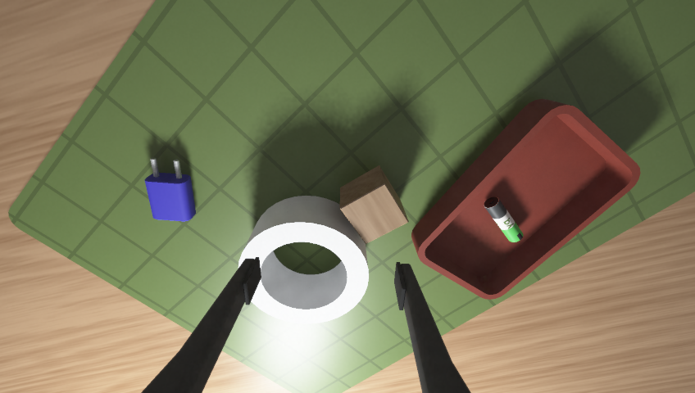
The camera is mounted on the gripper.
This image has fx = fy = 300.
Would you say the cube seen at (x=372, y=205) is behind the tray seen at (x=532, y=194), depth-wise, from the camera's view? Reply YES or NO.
NO.

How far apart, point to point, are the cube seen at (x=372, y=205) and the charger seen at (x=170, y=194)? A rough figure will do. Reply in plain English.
It comes to 17cm.

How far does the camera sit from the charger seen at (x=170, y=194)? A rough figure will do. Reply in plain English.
Somewhere near 26cm.

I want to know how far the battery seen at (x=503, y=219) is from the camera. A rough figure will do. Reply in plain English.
It's 28cm away.

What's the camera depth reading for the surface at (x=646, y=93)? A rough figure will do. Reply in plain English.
Roughly 25cm from the viewpoint.

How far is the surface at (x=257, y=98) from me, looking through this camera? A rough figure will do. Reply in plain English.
Roughly 24cm from the viewpoint.

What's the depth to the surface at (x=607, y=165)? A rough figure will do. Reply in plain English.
About 27cm.

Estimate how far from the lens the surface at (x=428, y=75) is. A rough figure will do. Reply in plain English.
Roughly 24cm from the viewpoint.

